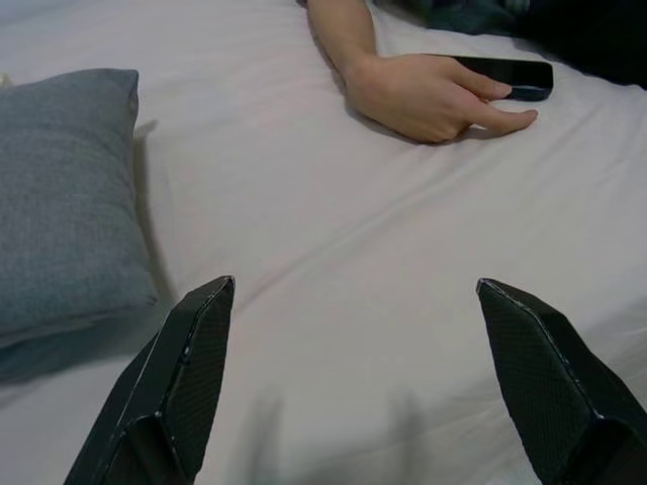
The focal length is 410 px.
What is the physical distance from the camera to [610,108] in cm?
39.6

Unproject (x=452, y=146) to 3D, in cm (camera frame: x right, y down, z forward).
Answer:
(11.9, -8.5, 38.6)

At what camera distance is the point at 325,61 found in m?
0.503

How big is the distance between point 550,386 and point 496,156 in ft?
1.075

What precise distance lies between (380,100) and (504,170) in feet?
0.421

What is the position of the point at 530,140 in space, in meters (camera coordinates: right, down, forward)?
(0.187, -0.088, 0.376)

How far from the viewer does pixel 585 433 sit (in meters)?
0.067

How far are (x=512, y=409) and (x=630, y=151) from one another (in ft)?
1.199

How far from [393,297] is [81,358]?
0.226 m

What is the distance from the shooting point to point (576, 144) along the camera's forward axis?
36.7 centimetres

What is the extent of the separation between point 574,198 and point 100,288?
1.148 feet

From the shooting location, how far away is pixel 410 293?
0.967 ft

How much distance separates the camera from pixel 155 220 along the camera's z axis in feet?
1.224

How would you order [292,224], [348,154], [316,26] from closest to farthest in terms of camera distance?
[292,224]
[348,154]
[316,26]

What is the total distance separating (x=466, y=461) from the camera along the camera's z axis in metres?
0.272

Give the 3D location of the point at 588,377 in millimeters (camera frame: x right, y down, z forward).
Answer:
(46, 24, 71)

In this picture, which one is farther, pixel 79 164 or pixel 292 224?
pixel 292 224

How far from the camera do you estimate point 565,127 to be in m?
0.383

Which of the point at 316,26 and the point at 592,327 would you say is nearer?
the point at 592,327

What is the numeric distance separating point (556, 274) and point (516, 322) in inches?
9.20

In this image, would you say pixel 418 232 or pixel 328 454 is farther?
pixel 418 232

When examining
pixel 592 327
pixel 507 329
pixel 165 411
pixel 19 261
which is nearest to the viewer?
pixel 165 411

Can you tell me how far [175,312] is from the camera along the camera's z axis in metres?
0.085
